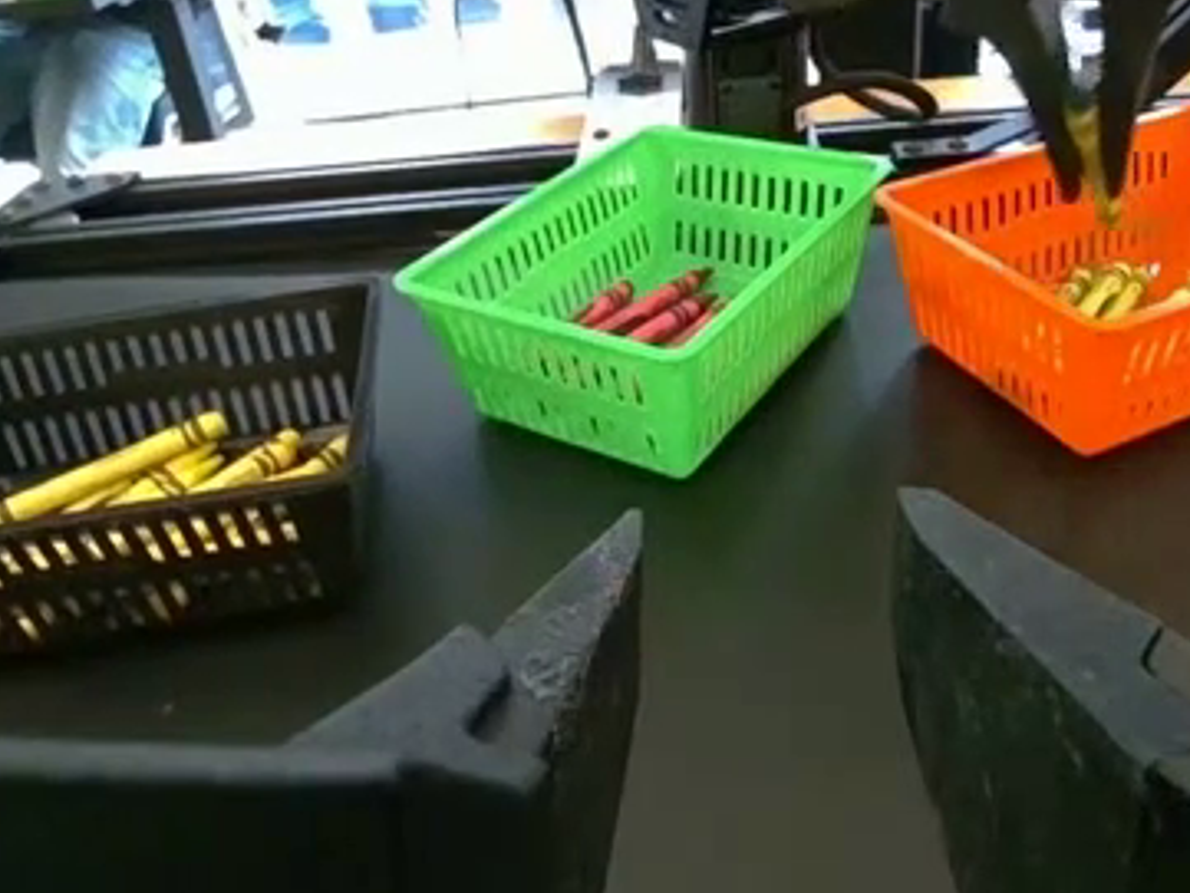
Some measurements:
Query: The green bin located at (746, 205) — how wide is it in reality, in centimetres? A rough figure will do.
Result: 17 centimetres.
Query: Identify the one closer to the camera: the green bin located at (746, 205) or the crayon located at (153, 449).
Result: The crayon.
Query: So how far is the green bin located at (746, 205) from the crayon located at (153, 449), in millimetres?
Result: 234 millimetres.
